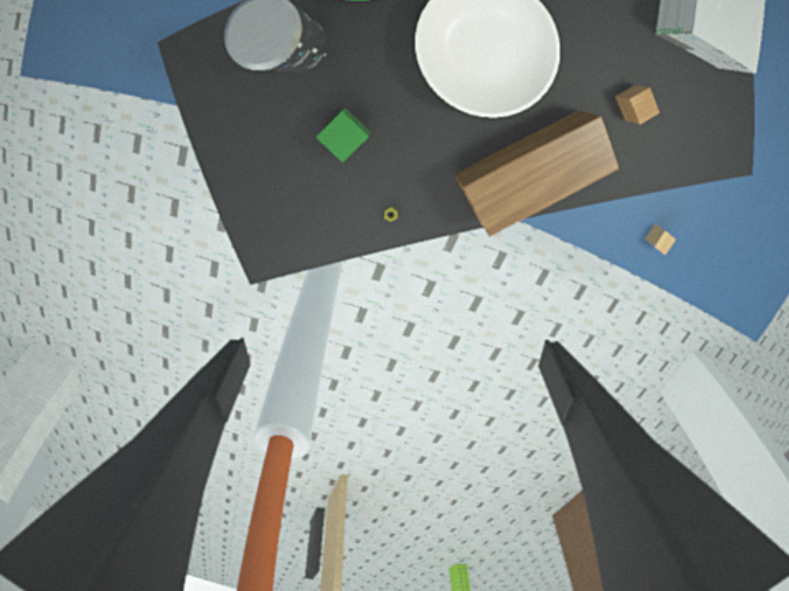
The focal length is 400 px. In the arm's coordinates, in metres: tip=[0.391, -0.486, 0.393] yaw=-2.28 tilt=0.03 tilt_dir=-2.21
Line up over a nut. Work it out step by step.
Nut: at (387, 216)
Where the gripper would land: (387, 161)
Gap right in the image ≈ 0.000 m
Gap up in the image ≈ -0.058 m
Image right, in the arm's axes = (cos(yaw), sin(yaw)) = (cos(-2.28), sin(-2.28)) = (-0.651, -0.759)
Image up, in the arm's axes = (-sin(yaw), cos(yaw)) = (0.759, -0.651)
Move = gap right × image right + gap up × image up = 0.000 × (-0.651, -0.759) + (-0.058) × (0.759, -0.651) = (-0.044, 0.038) m
Target = tip + move = (0.391, -0.486) + (-0.044, 0.038) = (0.347, -0.448) m
Length of the move = √((-0.044)² + 0.038²) = 0.058 m
Lined up before moving (within 0.02 m)? 0.058 ≥ 0.02, so no
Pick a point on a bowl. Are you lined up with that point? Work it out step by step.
Bowl: at (487, 47)
Where the gripper would land: (387, 161)
Gap right in the image ≈ 0.094 m
Gap up in the image ≈ 0.119 m
Image right, in the arm's axes = (cos(yaw), sin(yaw)) = (cos(-2.28), sin(-2.28)) = (-0.651, -0.759)
Image up, in the arm's axes = (-sin(yaw), cos(yaw)) = (0.759, -0.651)
Move = gap right × image right + gap up × image up = 0.094 × (-0.651, -0.759) + 0.119 × (0.759, -0.651) = (0.029, -0.149) m
Target = tip + move = (0.391, -0.486) + (0.029, -0.149) = (0.420, -0.635) m
Length of the move = √(0.029² + (-0.149)²) = 0.152 m
Lined up (within 0.02 m)? 0.152 ≥ 0.02, so no
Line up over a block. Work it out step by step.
Block: at (538, 171)
Where the gripper would land: (387, 161)
Gap right in the image ≈ 0.139 m
Gap up in the image ≈ 0.006 m (measured parallel to the ground, though from here the point appears below the landing spot)
Image right, in the arm's axes = (cos(yaw), sin(yaw)) = (cos(-2.28), sin(-2.28)) = (-0.651, -0.759)
Image up, in the arm's axes = (-sin(yaw), cos(yaw)) = (0.759, -0.651)
Move = gap right × image right + gap up × image up = 0.139 × (-0.651, -0.759) + 0.006 × (0.759, -0.651) = (-0.086, -0.109) m
Target = tip + move = (0.391, -0.486) + (-0.086, -0.109) = (0.305, -0.595) m
Length of the move = √((-0.086)² + (-0.109)²) = 0.139 m
Lined up before moving (within 0.02 m)? 0.139 ≥ 0.02, so no
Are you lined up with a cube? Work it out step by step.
Cube: at (343, 134)
Where the gripper would land: (387, 161)
Gap right in the image ≈ -0.040 m
Gap up in the image ≈ 0.033 m
Image right, in the arm's axes = (cos(yaw), sin(yaw)) = (cos(-2.28), sin(-2.28)) = (-0.651, -0.759)
Image up, in the arm's axes = (-sin(yaw), cos(yaw)) = (0.759, -0.651)
Move = gap right × image right + gap up × image up = -0.040 × (-0.651, -0.759) + 0.033 × (0.759, -0.651) = (0.051, 0.009) m
Target = tip + move = (0.391, -0.486) + (0.051, 0.009) = (0.442, -0.477) m
Length of the move = √(0.051² + 0.009²) = 0.052 m
Lined up (within 0.02 m)? 0.052 ≥ 0.02, so no
